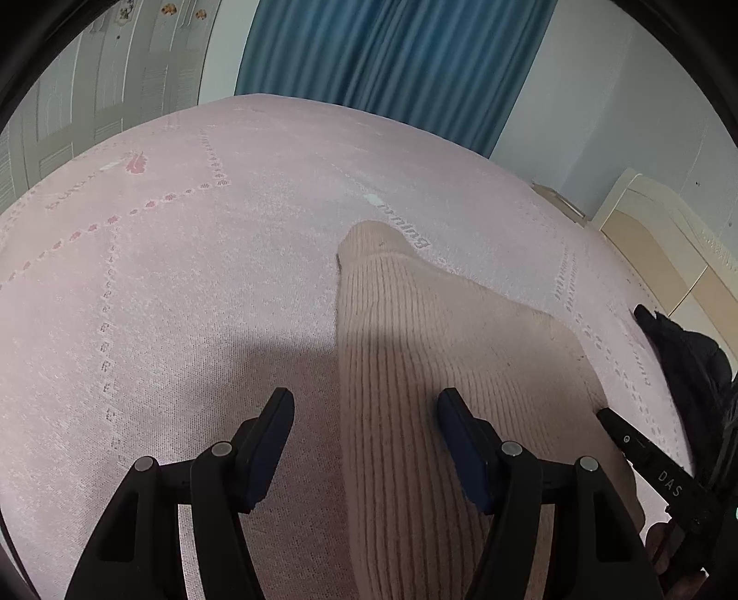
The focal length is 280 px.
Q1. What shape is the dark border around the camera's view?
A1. It is curved, like part of a circle.

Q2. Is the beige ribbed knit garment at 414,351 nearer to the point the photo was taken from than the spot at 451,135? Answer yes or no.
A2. yes

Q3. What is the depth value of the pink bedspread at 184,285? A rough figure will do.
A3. 18 centimetres

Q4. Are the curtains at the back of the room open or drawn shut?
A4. Drawn shut

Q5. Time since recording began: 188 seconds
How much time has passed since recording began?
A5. 188 seconds

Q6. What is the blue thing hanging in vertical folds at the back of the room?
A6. It is a curtain.

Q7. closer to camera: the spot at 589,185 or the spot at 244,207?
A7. the spot at 244,207

